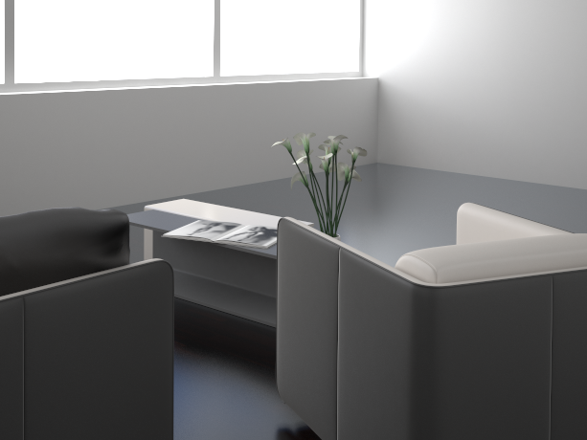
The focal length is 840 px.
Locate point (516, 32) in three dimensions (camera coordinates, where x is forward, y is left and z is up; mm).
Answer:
(7422, -2002, 1671)

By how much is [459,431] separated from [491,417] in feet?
0.32

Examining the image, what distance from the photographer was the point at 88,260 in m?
2.15

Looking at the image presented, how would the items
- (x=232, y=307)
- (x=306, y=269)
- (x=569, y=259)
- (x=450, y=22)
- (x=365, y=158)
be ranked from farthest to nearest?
1. (x=365, y=158)
2. (x=450, y=22)
3. (x=232, y=307)
4. (x=306, y=269)
5. (x=569, y=259)

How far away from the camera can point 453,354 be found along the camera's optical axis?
212 cm

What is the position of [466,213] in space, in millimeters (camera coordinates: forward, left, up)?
(3077, -620, 26)

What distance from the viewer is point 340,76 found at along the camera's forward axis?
836cm

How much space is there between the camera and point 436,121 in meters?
8.14

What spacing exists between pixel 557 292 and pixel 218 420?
1239 mm

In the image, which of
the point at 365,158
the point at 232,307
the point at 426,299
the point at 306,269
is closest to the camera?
the point at 426,299

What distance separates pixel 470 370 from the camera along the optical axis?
7.04 ft

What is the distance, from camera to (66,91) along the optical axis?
5864 millimetres

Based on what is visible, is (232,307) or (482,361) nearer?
(482,361)

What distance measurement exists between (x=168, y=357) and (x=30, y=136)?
373 centimetres

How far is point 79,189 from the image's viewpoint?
6049mm

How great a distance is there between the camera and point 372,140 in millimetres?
8566

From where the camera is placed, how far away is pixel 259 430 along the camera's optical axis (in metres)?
2.85

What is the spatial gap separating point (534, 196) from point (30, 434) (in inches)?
218

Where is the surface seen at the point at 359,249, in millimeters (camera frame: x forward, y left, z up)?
(5158, -394, -166)

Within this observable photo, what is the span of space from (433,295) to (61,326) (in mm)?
883

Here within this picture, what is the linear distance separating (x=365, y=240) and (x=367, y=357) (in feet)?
10.0

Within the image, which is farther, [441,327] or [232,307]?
[232,307]

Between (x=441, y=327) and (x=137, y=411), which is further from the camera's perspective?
(x=137, y=411)
